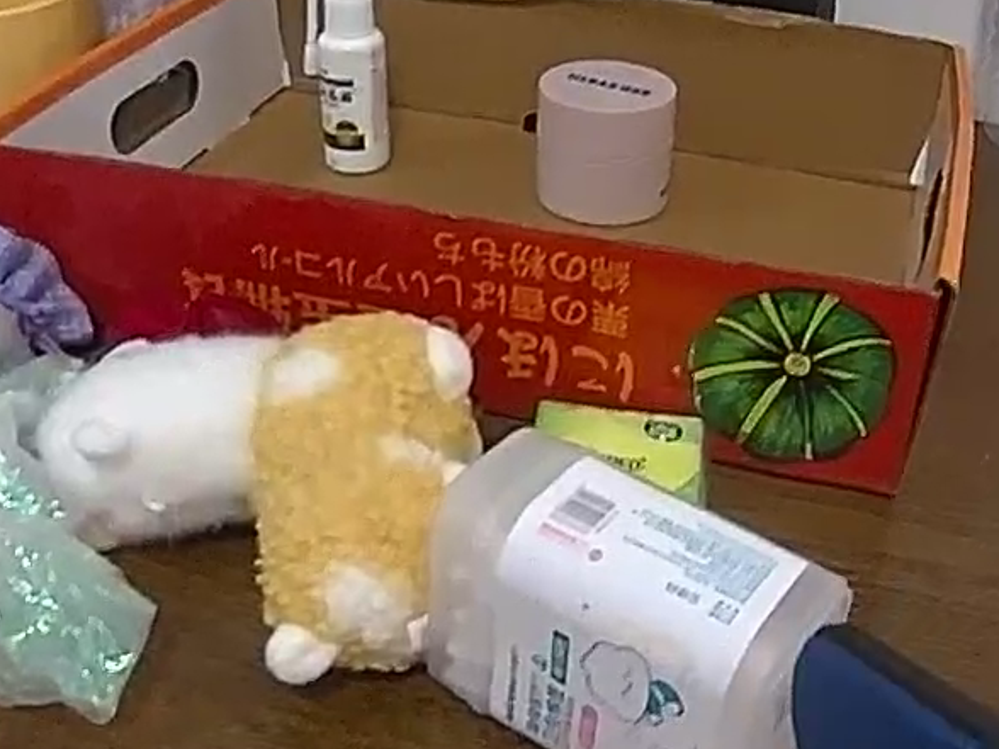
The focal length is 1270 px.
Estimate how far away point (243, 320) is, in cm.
41.5
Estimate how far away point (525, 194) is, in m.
0.523
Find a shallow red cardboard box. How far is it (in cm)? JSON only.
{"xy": [469, 282], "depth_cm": 36.9}
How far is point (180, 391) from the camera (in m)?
0.330
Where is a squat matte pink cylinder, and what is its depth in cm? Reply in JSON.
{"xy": [605, 146], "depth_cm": 47.7}
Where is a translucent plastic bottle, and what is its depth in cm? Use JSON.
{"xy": [622, 639], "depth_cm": 23.9}
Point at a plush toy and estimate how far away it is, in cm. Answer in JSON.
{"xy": [286, 444], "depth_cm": 30.9}
